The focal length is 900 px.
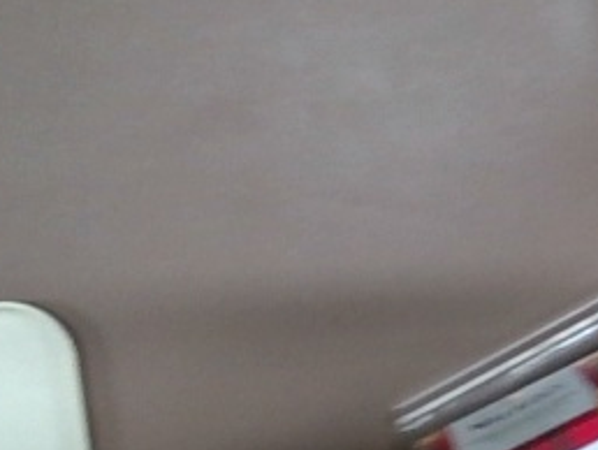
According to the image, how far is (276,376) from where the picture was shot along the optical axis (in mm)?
500

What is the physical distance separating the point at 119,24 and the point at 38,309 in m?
0.155

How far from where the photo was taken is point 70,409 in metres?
0.505

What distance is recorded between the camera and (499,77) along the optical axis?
0.482 metres

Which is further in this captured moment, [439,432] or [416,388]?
[416,388]

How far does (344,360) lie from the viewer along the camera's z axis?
19.55 inches

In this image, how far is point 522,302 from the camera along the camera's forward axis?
487mm

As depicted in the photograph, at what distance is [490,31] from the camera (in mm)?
482

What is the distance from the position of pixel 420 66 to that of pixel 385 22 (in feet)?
0.094

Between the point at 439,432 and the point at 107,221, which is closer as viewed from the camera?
the point at 439,432

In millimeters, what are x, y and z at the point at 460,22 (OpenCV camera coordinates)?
(86, -107, 482)

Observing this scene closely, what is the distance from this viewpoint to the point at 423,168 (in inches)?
19.21

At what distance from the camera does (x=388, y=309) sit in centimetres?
49.3

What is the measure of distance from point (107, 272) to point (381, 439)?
17.4 cm

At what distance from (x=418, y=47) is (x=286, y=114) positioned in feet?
0.257

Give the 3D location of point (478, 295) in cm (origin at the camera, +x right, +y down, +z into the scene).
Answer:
(10.0, 3.9, 48.9)

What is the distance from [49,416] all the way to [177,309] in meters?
0.091

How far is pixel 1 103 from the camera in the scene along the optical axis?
50.2cm

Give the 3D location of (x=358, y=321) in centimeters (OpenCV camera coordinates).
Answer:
(3.3, 5.3, 49.5)

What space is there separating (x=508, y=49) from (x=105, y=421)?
29.8cm
